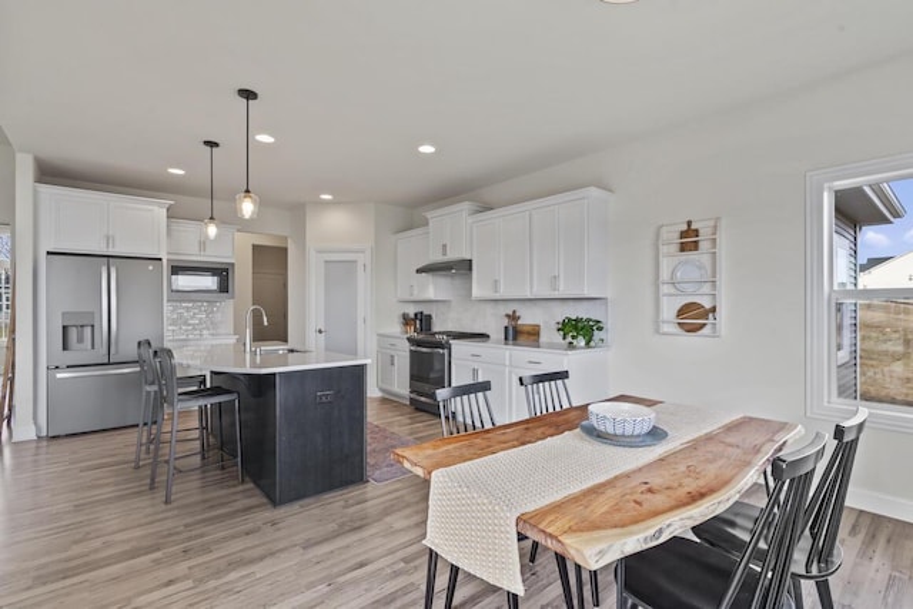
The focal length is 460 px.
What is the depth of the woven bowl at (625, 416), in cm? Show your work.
Endpoints: (587, 417), (655, 421)
Actual size ≈ 26.1 cm
Apparent size = sqrt((655 - 587)^2 + (421 - 417)^2) = 68 px
Depth = focal length * actual size / apparent size = 460 * 26.1 / 68 = 176.6 cm
